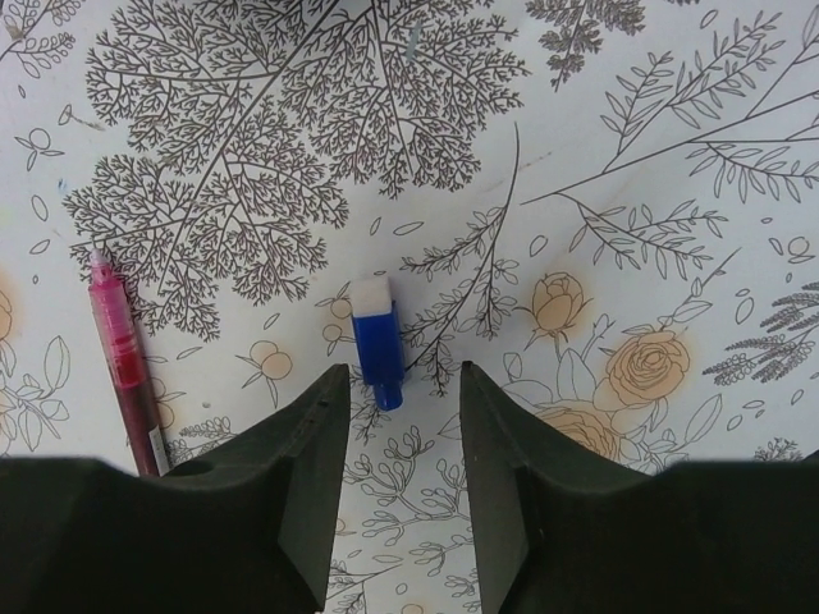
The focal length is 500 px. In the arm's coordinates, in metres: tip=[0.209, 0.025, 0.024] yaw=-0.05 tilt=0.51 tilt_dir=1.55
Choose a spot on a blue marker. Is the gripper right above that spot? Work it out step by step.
Blue marker: at (379, 348)
Where the gripper would land: (405, 368)
Error right in the picture ~ -0.007 m
Error up in the picture ~ 0.008 m
Picture right, in the arm's axes = (cos(yaw), sin(yaw)) = (cos(-0.05), sin(-0.05)) = (0.999, -0.050)
Picture up, in the arm's axes = (-sin(yaw), cos(yaw)) = (0.050, 0.999)
Move = error right * picture right + error up * picture up = -0.007 * (0.999, -0.050) + 0.008 * (0.050, 0.999) = (-0.007, 0.008) m
New position = tip + move = (0.209, 0.025) + (-0.007, 0.008) = (0.202, 0.033) m
Length of the move = sqrt((-0.007)**2 + 0.008**2) = 0.011 m
Lined up (within 0.02 m)? 0.011 < 0.02, so yes
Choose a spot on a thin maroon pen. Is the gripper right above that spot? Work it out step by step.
Thin maroon pen: at (111, 312)
Where the gripper would land: (405, 368)
Error right in the picture ~ -0.088 m
Error up in the picture ~ 0.019 m
Picture right, in the arm's axes = (cos(yaw), sin(yaw)) = (cos(-0.05), sin(-0.05)) = (0.999, -0.050)
Picture up, in the arm's axes = (-sin(yaw), cos(yaw)) = (0.050, 0.999)
Move = error right * picture right + error up * picture up = -0.088 * (0.999, -0.050) + 0.019 * (0.050, 0.999) = (-0.087, 0.023) m
New position = tip + move = (0.209, 0.025) + (-0.087, 0.023) = (0.122, 0.048) m
Length of the move = sqrt((-0.087)**2 + 0.023**2) = 0.090 m
Lined up (within 0.02 m)? 0.090 >= 0.02, so no
